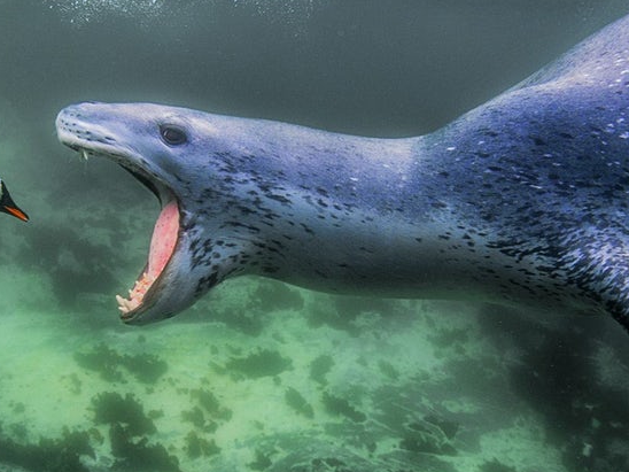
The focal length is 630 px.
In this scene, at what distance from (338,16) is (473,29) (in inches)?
262

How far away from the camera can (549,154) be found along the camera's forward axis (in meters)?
3.18

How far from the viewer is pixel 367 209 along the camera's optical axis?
304 cm

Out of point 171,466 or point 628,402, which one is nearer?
point 171,466

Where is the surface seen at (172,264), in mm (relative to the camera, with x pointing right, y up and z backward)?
(-634, -131, -2758)

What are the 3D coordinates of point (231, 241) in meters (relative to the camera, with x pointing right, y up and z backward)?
(-0.40, -0.03, -2.94)

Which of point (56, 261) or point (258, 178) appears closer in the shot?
point (258, 178)

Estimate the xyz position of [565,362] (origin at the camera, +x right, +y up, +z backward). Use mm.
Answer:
(2463, -1254, -6213)

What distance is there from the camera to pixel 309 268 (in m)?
3.13

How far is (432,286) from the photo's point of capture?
3.28m

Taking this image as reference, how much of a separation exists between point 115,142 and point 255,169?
2.11ft

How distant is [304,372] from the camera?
5.65 metres

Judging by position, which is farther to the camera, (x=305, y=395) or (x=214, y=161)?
(x=305, y=395)

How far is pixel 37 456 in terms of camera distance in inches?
182

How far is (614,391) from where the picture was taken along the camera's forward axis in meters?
5.85

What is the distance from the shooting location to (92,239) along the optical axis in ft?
26.9

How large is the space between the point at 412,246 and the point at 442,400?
2774mm

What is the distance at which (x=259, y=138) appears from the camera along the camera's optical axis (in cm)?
307

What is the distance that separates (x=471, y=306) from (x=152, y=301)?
4897 mm

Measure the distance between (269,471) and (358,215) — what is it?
237 cm

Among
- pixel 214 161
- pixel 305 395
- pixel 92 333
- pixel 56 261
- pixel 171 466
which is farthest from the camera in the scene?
pixel 56 261

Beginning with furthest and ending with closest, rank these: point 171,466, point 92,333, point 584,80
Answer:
1. point 92,333
2. point 171,466
3. point 584,80

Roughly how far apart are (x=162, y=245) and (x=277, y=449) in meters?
2.29
